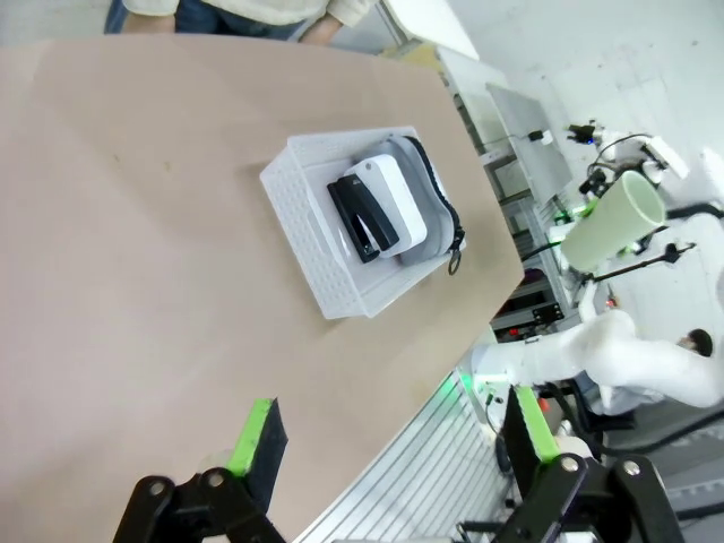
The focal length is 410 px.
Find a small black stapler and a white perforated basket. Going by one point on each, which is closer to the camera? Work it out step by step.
Small black stapler: pixel (358, 208), depth ≈ 53.5 cm
White perforated basket: pixel (351, 287), depth ≈ 43.4 cm
Depths: 43.4 < 53.5
Closer: white perforated basket
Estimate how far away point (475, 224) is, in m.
0.86
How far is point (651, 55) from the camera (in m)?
1.85
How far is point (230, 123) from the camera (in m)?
0.46
